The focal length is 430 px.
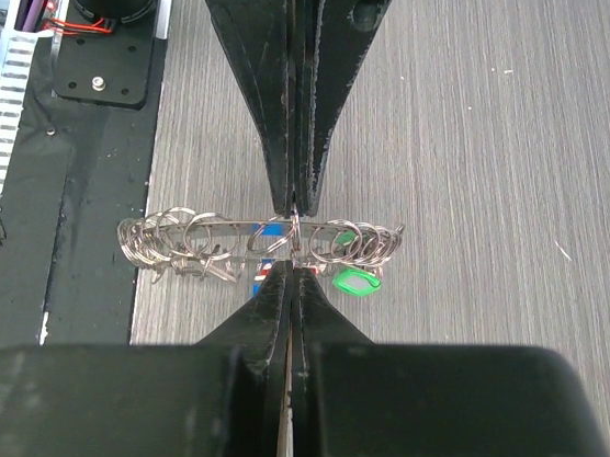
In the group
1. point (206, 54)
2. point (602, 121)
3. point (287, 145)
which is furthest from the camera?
point (602, 121)

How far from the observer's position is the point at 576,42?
18.15 inches

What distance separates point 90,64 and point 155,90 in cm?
5.4

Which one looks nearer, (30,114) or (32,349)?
(32,349)

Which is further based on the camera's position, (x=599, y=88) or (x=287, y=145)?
(x=599, y=88)

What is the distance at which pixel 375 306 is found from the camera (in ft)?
1.150

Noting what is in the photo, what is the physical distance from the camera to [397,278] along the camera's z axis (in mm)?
359

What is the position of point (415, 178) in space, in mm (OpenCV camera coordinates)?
(98, -45, 384)

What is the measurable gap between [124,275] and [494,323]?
0.304m

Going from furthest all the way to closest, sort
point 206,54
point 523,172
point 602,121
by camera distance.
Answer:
point 602,121 > point 523,172 > point 206,54

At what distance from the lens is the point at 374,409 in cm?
3.1

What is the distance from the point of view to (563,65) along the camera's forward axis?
1.477 feet

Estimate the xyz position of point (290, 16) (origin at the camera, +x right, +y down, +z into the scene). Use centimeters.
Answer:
(-0.3, -4.8, 9.7)

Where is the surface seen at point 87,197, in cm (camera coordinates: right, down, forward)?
(-16.7, -2.4, 32.5)

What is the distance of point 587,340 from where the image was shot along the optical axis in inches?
15.05

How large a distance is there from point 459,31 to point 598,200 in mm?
216

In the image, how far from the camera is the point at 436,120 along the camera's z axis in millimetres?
403

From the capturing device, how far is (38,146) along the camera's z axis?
12.80 inches

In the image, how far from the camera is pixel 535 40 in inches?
17.73

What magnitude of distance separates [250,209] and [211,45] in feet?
0.506
